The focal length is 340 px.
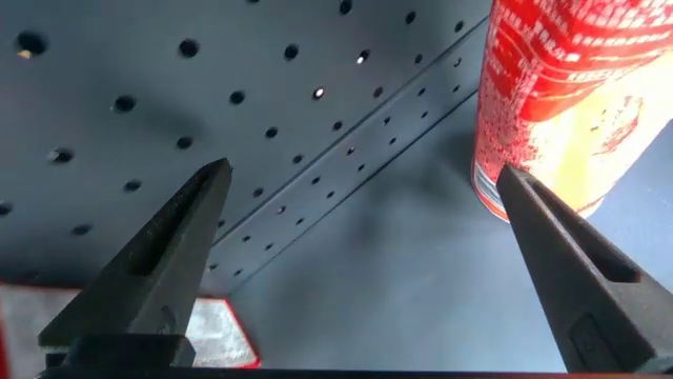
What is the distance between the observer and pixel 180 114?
0.11 meters

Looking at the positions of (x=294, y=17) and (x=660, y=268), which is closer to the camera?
(x=294, y=17)

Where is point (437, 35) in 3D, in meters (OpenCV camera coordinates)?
(0.048, -0.075, 0.162)

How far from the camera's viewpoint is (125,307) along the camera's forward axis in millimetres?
71

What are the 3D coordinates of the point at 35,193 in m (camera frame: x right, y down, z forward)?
(-0.092, 0.000, 0.103)

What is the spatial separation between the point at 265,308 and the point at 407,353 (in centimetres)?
9.0

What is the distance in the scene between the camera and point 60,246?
0.12 metres

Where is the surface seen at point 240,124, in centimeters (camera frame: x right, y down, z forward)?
(-3.7, -2.6, 13.2)

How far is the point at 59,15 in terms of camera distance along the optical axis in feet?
0.25

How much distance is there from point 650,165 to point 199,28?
0.23 m

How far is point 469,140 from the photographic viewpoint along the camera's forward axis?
0.21 m

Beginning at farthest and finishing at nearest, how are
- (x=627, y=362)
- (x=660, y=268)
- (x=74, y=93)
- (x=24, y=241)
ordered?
(x=660, y=268) → (x=24, y=241) → (x=74, y=93) → (x=627, y=362)

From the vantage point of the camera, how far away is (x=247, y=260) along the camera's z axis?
8.25 inches

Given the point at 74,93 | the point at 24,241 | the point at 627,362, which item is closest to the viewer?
the point at 627,362

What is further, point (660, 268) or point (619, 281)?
point (660, 268)

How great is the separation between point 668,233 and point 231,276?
239 mm

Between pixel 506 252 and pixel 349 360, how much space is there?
0.345 ft

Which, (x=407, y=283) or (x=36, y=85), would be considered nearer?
(x=36, y=85)

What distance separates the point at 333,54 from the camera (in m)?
0.13

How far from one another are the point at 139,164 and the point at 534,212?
13.0 centimetres

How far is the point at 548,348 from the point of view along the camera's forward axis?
0.16m

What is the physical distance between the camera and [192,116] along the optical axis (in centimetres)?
11.7

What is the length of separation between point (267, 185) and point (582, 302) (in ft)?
0.43
